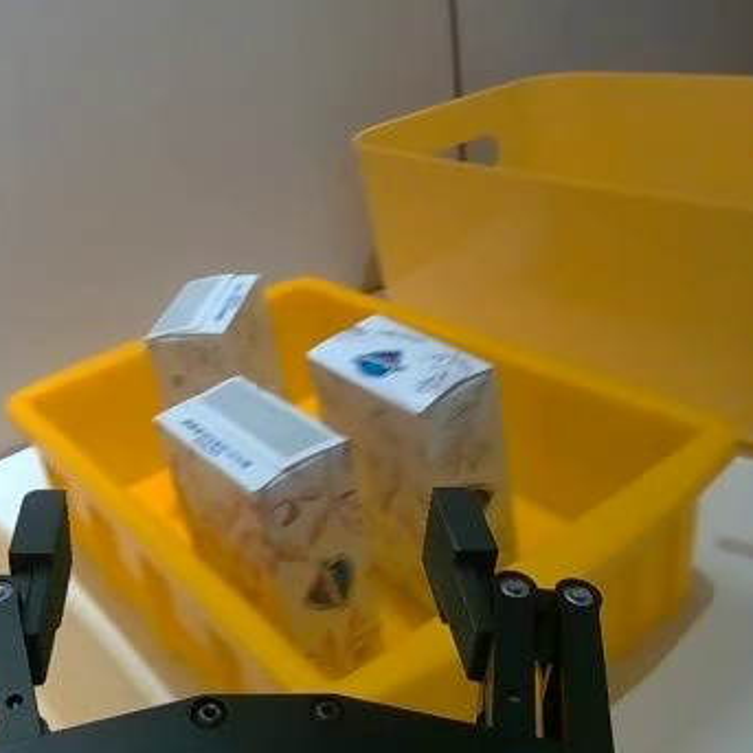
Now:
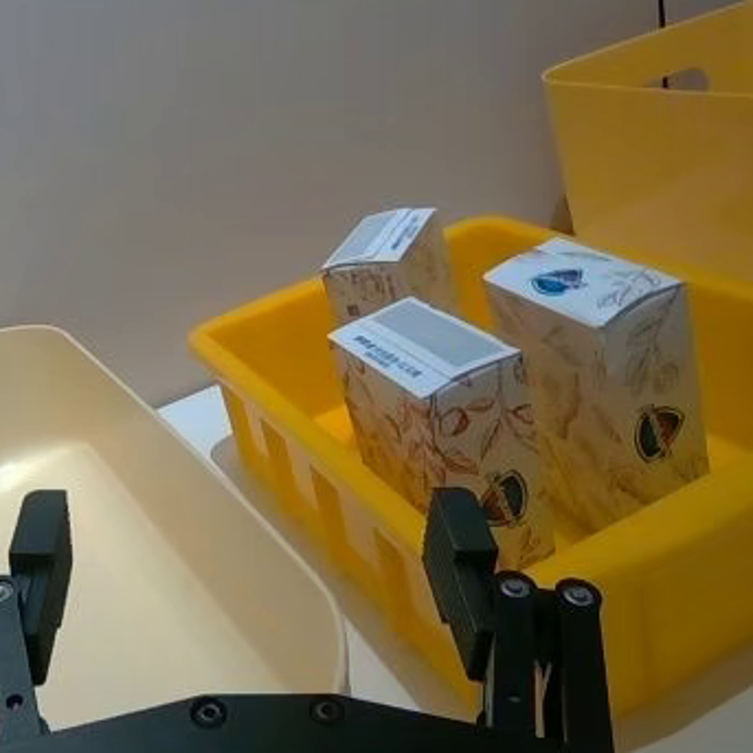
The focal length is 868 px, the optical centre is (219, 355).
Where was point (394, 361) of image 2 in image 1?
[223, 449]
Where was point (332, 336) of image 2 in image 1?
[160, 419]
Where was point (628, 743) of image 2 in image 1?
out of view
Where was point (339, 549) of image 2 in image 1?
[168, 632]
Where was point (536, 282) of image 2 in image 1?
[359, 363]
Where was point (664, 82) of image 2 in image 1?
[461, 149]
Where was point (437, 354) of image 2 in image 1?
[266, 443]
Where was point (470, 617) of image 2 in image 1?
on the gripper
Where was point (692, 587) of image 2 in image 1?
hidden
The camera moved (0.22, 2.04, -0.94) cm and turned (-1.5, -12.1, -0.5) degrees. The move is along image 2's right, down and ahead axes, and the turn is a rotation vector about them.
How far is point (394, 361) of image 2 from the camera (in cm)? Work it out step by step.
Match in image 1: (223, 449)
Lens distortion: small
With the camera's turn undone = (223, 449) rotated by (1.5, 12.1, 0.5) degrees = (408, 429)
Parallax in y = 429 - 361 = 68 px
Pixels from centre = 429 - 355 = 74 px
Depth = (focal length * move down - pixels from centre * move ahead) / parallax = (868 * 2.04 - 74 * (-0.94)) / 68 = (1770.72 - (-69.56)) / 68 = 1840.28 / 68 = 27.1 cm
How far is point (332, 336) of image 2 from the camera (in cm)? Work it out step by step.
Match in image 1: (160, 419)
Lens distortion: small
With the camera's turn undone = (160, 419) rotated by (1.5, 12.1, 0.5) degrees = (344, 397)
Parallax in y = 397 - 336 = 61 px
Pixels from centre = 397 - 355 = 42 px
Depth = (focal length * move down - pixels from centre * move ahead) / parallax = (868 * 2.04 - 42 * (-0.94)) / 61 = (1770.72 - (-39.48)) / 61 = 1810.2 / 61 = 29.7 cm
